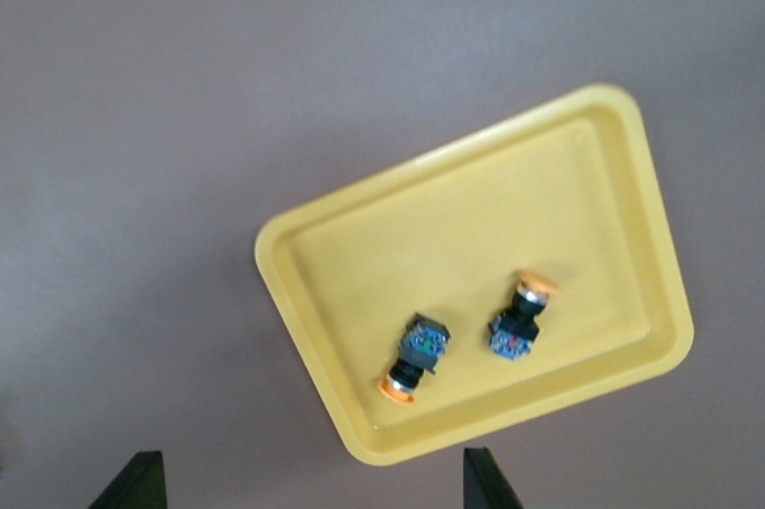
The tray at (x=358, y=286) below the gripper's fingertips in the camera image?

no

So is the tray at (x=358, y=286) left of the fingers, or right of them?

right

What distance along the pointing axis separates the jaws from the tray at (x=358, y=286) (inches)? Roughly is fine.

12

